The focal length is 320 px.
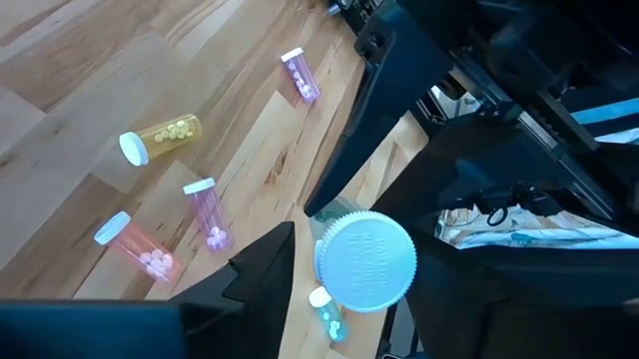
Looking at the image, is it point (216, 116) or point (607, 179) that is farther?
point (216, 116)

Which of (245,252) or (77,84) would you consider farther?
(77,84)

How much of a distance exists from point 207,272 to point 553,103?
11.11 inches

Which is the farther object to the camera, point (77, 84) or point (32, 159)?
point (77, 84)

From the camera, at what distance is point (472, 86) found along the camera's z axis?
0.127 meters

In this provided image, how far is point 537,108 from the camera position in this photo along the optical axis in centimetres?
12.3

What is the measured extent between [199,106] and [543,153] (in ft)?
0.924

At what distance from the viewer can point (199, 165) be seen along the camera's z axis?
302 mm

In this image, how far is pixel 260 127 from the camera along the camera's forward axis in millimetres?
357

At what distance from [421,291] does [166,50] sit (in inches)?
12.13

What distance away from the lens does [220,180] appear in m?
0.315

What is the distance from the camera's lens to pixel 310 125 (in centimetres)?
41.1

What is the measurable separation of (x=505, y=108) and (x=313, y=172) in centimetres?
28.8

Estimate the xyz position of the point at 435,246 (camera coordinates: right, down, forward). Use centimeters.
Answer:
(3.0, 1.7, 8.6)

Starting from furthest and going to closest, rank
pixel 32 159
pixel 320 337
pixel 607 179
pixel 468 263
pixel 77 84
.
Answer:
pixel 320 337
pixel 77 84
pixel 32 159
pixel 607 179
pixel 468 263

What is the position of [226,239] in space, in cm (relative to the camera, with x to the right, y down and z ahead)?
(-9.0, 5.4, 30.5)

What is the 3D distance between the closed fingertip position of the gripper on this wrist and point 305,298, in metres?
0.284

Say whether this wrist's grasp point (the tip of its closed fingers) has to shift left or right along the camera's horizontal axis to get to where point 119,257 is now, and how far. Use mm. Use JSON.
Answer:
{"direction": "left", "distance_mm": 167}

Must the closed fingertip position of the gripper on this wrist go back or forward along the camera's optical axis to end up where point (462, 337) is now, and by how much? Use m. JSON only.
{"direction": "back", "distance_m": 0.043}

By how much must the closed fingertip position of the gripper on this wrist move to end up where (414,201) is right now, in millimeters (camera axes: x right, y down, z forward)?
(32, -10, 38)

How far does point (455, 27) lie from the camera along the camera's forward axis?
4.51 inches

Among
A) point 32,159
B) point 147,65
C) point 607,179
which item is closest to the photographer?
point 607,179

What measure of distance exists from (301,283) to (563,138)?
0.981ft

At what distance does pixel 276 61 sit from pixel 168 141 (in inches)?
6.70

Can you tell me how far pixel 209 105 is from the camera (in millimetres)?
317

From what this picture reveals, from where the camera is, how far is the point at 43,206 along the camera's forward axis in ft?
0.725

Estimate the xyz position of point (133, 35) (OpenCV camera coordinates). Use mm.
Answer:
(-162, -127, 276)
